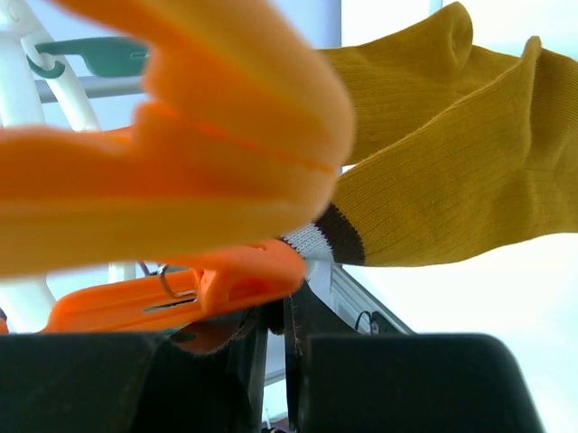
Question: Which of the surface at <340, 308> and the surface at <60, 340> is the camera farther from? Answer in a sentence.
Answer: That would be the surface at <340, 308>.

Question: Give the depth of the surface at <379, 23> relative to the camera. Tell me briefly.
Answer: Approximately 54.0 cm.

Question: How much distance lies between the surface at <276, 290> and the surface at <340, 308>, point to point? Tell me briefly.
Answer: 82.2 cm or so.

